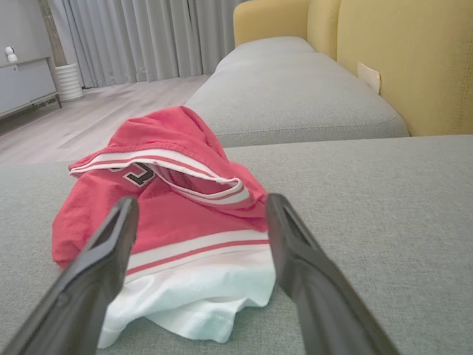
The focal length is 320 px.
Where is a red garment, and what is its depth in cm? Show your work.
Location: (164, 165)
Edge pixels: (134, 118), (169, 267)
Span in pixels = √((169 − 134)² + (267 − 118)²) = 153 px
Real span ≈ 12.6 cm
Depth = focal length × real span / span in pixels = 320 × 12.6 / 153 = 26.4 cm
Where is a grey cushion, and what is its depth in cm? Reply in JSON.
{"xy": [278, 97], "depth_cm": 77.9}
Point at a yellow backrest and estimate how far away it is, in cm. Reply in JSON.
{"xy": [471, 17], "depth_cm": 48.4}
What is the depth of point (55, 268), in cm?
28.5
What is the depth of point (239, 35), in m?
2.81
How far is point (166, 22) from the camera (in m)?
3.71
